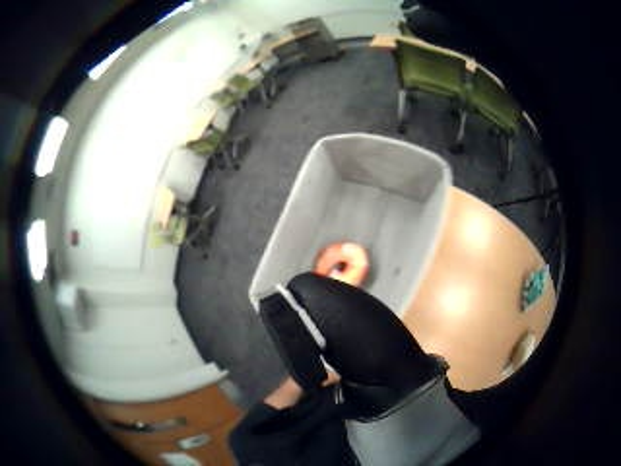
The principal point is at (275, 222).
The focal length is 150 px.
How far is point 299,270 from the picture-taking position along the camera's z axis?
356mm
